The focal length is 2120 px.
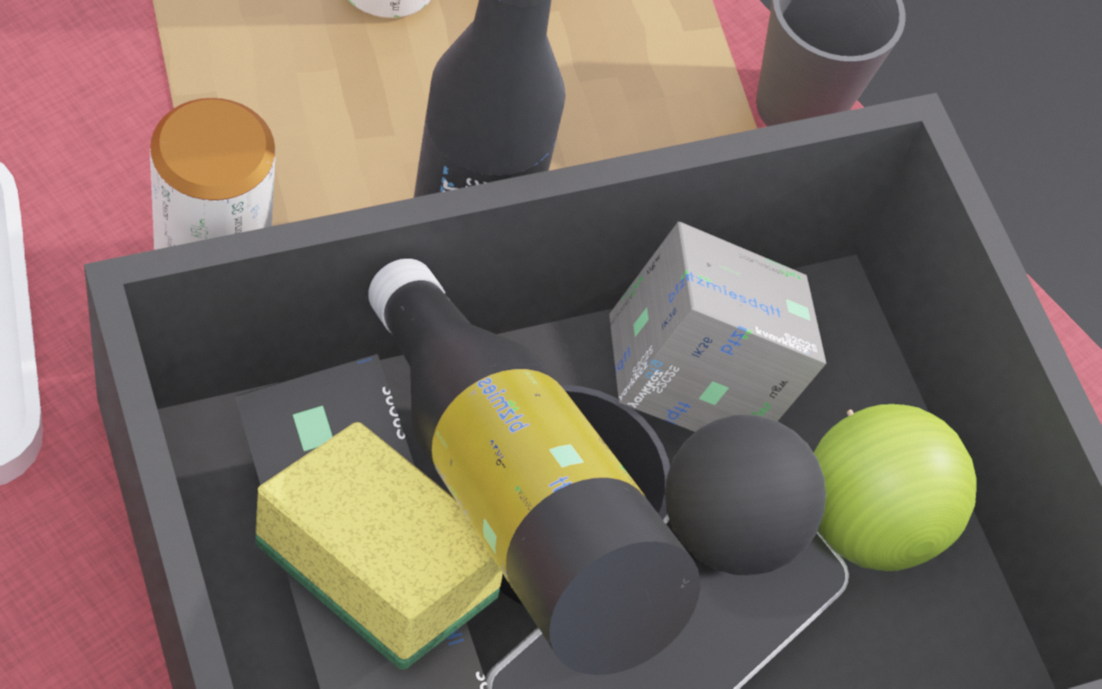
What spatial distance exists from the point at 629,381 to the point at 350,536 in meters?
0.16

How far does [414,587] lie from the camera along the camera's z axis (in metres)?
0.81

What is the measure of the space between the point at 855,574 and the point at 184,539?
33.1 centimetres

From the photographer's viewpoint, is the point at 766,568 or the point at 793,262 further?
the point at 793,262

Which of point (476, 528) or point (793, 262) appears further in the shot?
point (793, 262)

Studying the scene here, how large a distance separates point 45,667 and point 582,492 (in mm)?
290

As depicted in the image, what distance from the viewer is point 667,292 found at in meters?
0.93

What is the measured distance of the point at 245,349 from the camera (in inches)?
37.96

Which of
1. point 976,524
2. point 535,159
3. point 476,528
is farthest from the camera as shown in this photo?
point 976,524

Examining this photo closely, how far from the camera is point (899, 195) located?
102.3cm

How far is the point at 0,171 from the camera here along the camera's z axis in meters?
1.02

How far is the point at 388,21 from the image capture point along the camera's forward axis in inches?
44.06

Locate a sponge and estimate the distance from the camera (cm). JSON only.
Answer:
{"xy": [377, 544], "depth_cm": 82.5}

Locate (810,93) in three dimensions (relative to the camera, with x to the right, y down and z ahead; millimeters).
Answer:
(131, -127, 1073)

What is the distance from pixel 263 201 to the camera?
36.21 inches

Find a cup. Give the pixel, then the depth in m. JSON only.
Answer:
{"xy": [817, 73], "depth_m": 1.056}

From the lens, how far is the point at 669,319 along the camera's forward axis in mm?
915

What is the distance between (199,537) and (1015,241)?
4.588 ft

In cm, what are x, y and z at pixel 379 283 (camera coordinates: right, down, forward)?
(-7.5, -2.6, 92.2)
